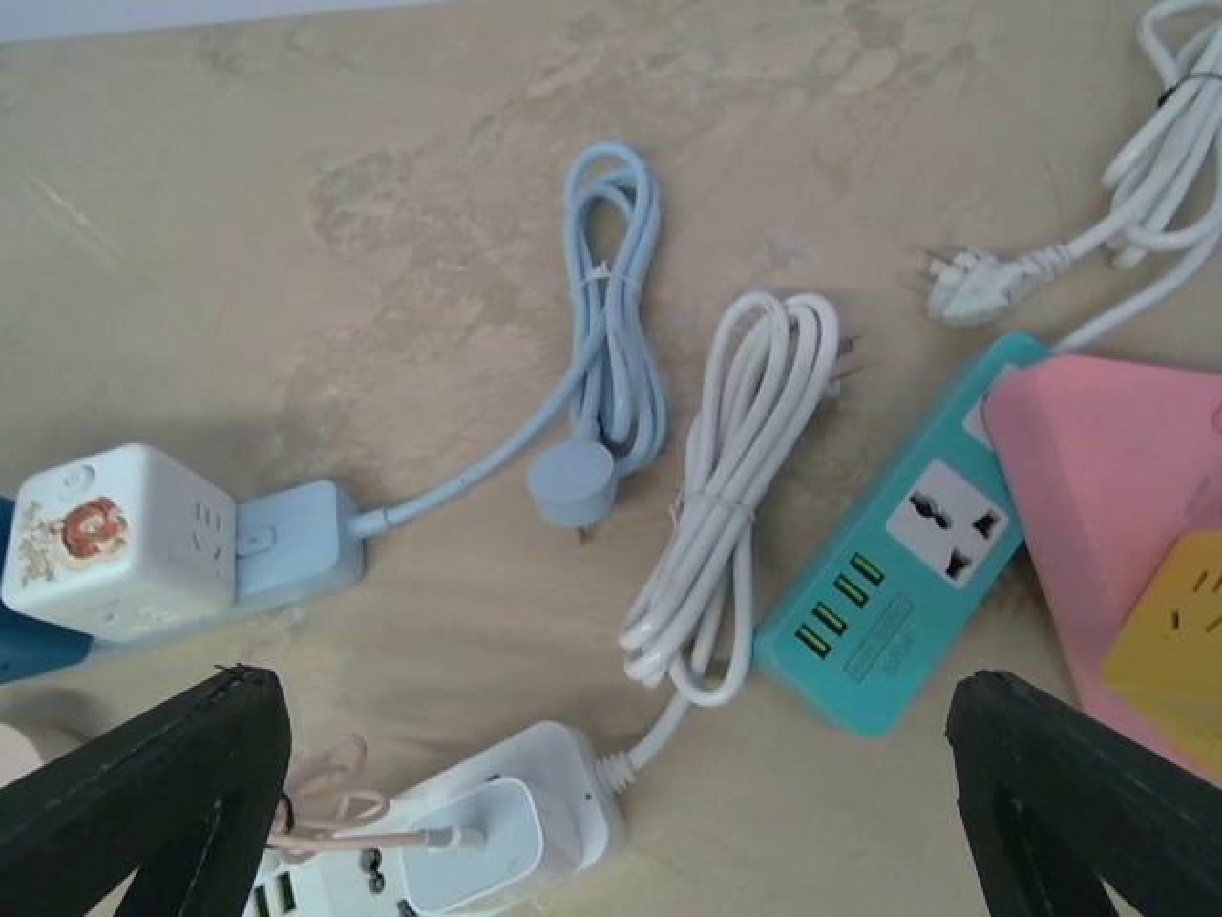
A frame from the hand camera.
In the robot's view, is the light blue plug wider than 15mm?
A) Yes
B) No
A
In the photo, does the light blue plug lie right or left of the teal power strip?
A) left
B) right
A
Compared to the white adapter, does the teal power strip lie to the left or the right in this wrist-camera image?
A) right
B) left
A
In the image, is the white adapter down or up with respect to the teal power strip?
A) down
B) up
A
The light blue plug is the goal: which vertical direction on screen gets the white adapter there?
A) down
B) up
B
